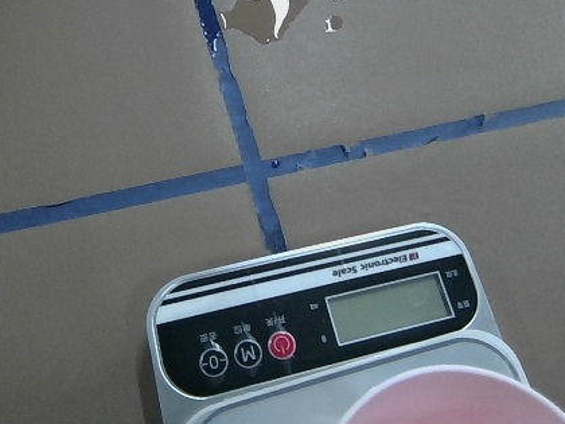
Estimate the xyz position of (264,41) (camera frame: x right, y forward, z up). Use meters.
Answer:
(-0.010, 0.343, 0.095)

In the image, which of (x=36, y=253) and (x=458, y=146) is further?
(x=458, y=146)

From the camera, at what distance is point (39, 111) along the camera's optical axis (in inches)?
12.30

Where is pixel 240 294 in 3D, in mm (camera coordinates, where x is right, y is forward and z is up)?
(-19, 275, -36)

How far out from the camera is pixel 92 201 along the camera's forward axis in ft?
0.98

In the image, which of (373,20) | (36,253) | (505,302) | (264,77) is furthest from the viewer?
(373,20)

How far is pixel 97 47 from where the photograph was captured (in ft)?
1.08

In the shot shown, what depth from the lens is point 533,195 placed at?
0.33m

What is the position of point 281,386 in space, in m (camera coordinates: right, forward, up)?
(0.000, 0.265, -0.073)

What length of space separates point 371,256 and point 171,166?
10.8cm

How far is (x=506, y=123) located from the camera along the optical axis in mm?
344

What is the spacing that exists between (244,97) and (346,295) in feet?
0.39

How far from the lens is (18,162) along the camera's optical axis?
30.2cm

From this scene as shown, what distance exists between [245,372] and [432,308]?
0.09m

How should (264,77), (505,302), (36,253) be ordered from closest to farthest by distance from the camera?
(36,253) → (505,302) → (264,77)

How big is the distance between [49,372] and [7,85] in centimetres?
14.6

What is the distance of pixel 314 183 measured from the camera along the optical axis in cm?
31.8

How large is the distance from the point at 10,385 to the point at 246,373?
102 mm

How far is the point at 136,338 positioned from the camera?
28.1cm

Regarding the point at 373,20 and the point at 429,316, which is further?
the point at 373,20

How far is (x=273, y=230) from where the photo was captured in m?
0.31

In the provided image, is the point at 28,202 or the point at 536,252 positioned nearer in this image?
the point at 28,202

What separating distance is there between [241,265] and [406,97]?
0.450 ft
